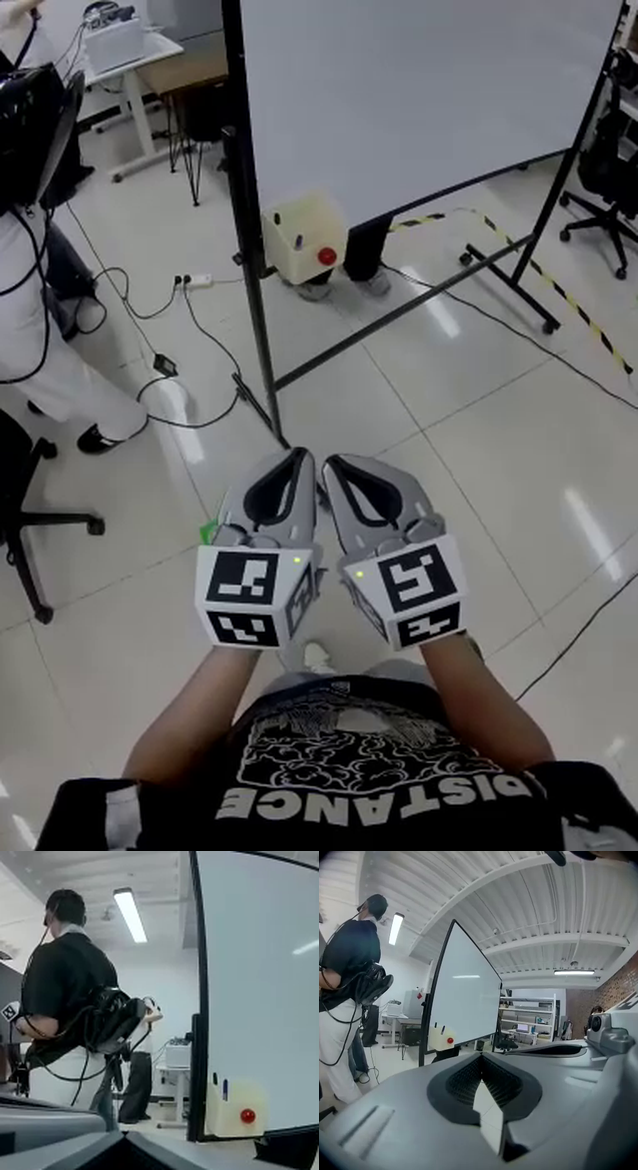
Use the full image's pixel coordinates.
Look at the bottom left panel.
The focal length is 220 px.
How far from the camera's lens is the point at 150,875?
2.290 meters

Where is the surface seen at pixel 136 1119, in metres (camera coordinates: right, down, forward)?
(-0.271, 1.393, 2.543)

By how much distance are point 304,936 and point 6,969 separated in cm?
208.4

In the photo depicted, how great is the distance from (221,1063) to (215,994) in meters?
0.177

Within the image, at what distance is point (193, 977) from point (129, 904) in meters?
1.979

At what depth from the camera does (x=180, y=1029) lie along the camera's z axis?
362.6cm

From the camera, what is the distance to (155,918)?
3142 millimetres

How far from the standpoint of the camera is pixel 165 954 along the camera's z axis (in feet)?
12.599

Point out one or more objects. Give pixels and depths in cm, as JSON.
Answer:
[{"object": "box", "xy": [235, 1111], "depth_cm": 42.0}]

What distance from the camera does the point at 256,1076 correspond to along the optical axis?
0.539 meters

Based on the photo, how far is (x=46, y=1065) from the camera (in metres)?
0.697

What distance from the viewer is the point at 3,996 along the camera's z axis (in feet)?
5.281

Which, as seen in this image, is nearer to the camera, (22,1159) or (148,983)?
(22,1159)

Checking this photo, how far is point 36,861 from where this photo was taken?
5.990 feet

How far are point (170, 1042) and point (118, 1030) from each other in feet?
6.086

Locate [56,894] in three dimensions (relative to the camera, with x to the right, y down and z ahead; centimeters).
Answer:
(-45.2, -53.7, 85.3)

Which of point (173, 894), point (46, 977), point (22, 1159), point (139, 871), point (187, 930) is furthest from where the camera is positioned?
point (187, 930)

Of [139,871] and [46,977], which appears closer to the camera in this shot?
[46,977]
